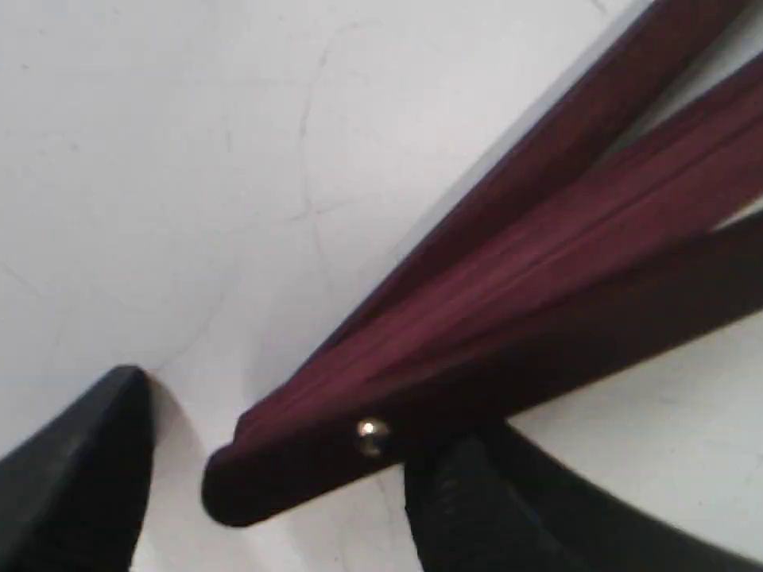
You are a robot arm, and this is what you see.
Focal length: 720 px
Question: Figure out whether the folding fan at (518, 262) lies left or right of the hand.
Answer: right

